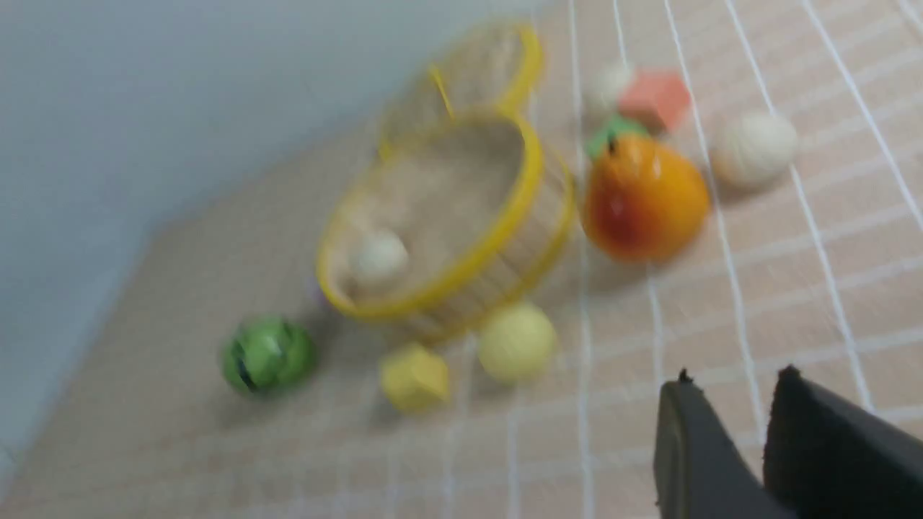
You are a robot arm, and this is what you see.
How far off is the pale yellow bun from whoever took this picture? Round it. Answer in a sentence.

In camera coordinates, the pale yellow bun has a depth of 0.41 metres.

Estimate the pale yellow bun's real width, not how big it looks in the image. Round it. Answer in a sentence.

The span of the pale yellow bun from edge to edge is 0.05 metres.

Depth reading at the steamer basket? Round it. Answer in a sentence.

The steamer basket appears at a camera distance of 0.45 metres.

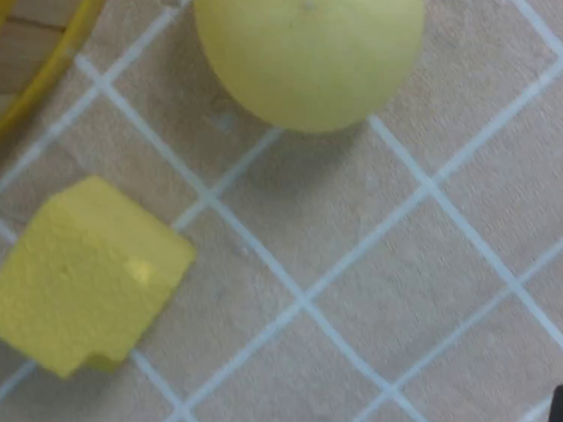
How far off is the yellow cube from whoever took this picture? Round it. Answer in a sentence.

In camera coordinates, the yellow cube has a depth of 0.16 metres.

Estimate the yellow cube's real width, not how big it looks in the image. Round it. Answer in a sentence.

The span of the yellow cube from edge to edge is 0.04 metres.

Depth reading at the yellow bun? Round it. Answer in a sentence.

The yellow bun appears at a camera distance of 0.16 metres.

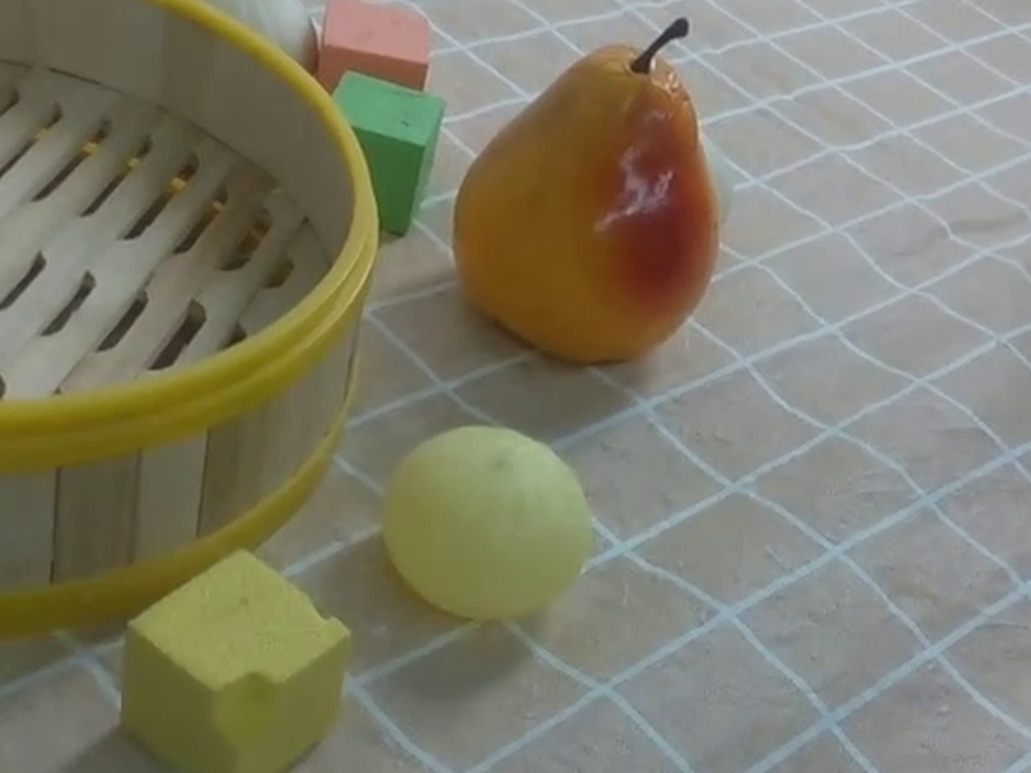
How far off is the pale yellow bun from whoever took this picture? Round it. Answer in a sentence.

In camera coordinates, the pale yellow bun has a depth of 0.42 metres.

